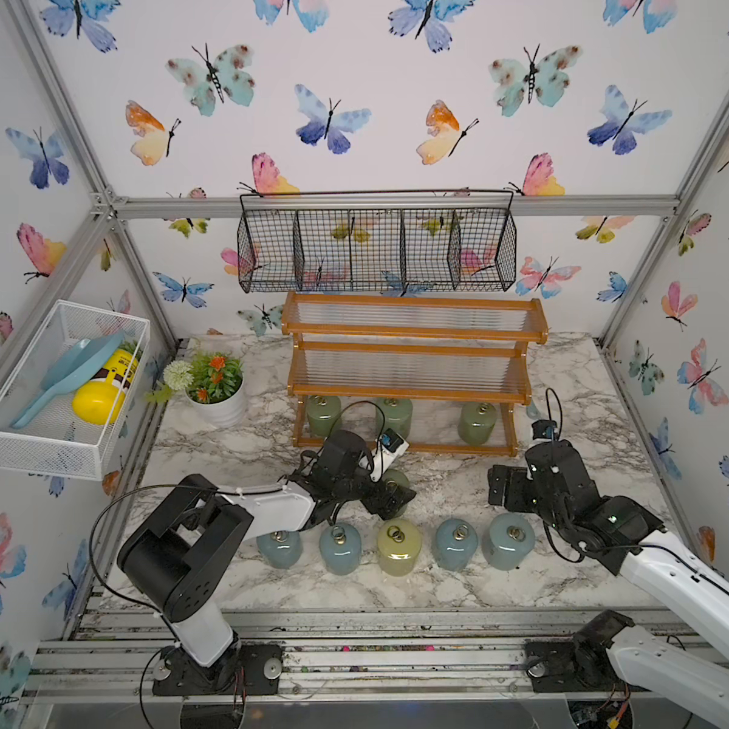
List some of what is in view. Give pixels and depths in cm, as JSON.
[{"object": "yellow canister", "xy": [399, 542], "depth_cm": 80.1}, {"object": "wooden three-tier shelf", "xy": [451, 374], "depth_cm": 116.5}, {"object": "aluminium front rail", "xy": [404, 654], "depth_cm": 77.4}]
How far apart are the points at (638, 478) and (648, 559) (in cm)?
54.9
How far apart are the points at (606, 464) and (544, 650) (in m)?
0.427
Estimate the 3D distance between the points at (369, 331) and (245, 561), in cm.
49.4
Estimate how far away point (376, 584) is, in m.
0.843
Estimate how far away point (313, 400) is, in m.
0.992
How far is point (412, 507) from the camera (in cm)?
93.8
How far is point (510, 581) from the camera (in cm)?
84.9
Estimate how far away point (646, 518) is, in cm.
54.5
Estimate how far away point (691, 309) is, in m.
0.955
